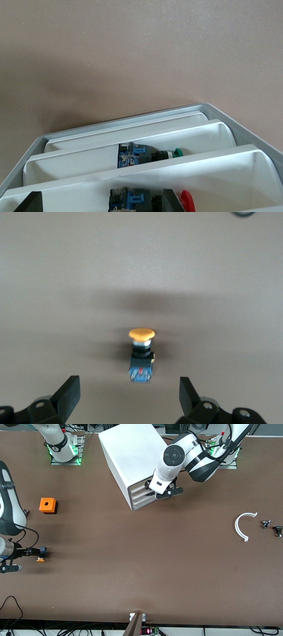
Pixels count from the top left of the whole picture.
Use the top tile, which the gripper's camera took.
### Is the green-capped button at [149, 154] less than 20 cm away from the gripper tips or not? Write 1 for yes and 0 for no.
1

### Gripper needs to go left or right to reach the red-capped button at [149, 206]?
right

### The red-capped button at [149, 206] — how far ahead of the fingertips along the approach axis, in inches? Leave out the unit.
0.4

